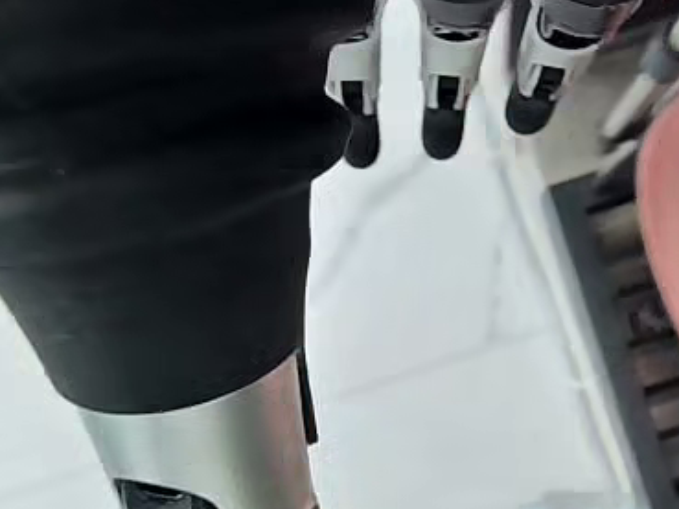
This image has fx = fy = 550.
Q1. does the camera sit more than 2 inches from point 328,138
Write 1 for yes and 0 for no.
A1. 1

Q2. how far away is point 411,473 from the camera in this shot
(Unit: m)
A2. The camera is 0.492 metres from point 411,473.

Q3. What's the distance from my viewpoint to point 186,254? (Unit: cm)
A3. Estimated at 6.4 centimetres.

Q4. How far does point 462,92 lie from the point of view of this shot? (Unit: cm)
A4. Around 17.2 centimetres.

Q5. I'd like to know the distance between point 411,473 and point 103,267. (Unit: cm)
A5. It comes to 48.1 centimetres.

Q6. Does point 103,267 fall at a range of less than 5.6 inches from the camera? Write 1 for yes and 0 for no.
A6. 1

